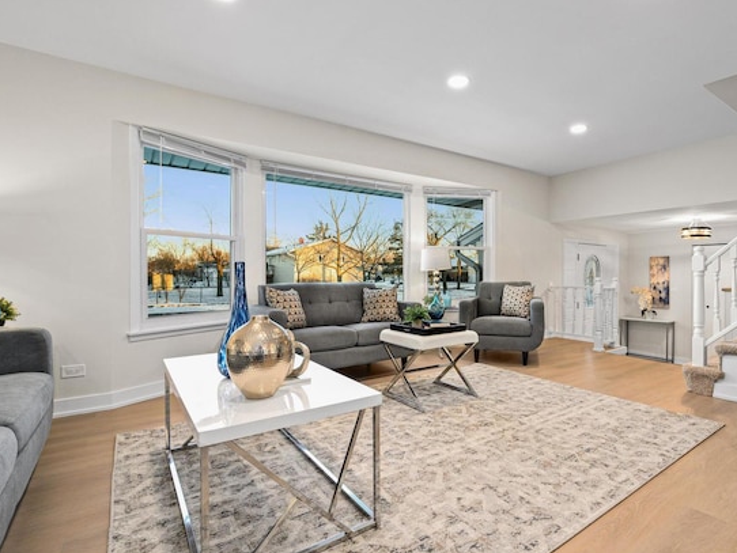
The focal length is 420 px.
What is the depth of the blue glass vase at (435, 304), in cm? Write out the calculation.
Endpoints: (436, 291), (436, 321)
Real span ≈ 25.8 cm
Span in pixels = 321 - 291 = 30 px
Distance = focal length * real span / span in pixels = 420 * 25.8 / 30 = 361.2 cm
